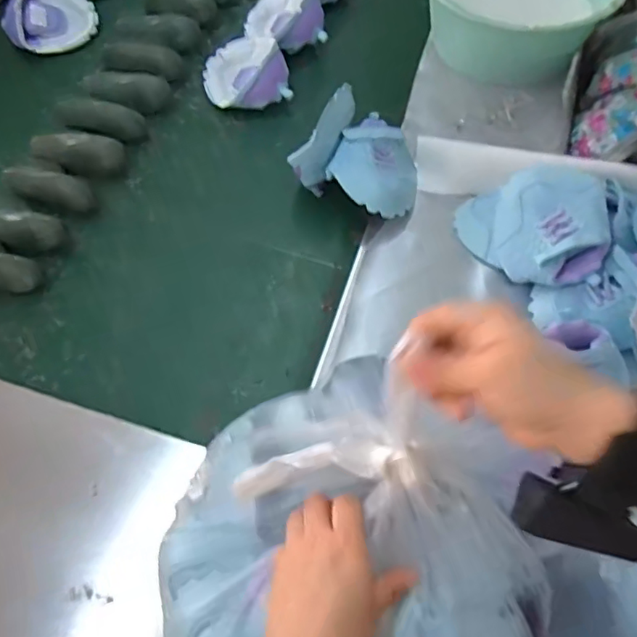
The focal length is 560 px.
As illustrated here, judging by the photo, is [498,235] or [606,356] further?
[498,235]

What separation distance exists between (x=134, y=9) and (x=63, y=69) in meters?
0.17

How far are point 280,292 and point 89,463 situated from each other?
1.016 ft

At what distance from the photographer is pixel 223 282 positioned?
750 mm

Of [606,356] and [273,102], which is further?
[273,102]

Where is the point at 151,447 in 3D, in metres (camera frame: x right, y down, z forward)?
(-0.181, 0.140, 0.605)

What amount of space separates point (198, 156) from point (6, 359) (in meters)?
0.40

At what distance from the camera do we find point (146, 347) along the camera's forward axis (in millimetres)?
693

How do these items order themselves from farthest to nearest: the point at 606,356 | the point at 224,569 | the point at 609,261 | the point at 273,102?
the point at 273,102, the point at 609,261, the point at 606,356, the point at 224,569

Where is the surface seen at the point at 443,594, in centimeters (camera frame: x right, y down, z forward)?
(8.7, 19.2, 38.7)

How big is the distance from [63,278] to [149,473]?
1.039 ft

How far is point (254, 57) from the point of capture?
0.91 meters

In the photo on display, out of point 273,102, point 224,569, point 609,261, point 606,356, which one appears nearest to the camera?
point 224,569

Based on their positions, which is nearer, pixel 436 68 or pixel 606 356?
pixel 606 356

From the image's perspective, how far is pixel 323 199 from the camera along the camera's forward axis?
815 mm

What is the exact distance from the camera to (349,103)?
739 mm

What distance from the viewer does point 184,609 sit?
0.46 metres

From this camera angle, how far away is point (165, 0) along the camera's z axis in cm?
97.0

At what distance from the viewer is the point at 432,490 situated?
386mm

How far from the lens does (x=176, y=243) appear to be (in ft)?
2.53

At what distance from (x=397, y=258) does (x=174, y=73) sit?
49.4 cm

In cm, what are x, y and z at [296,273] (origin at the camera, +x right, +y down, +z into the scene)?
(-3.0, -6.1, 75.9)

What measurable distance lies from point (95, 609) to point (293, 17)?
0.88 metres
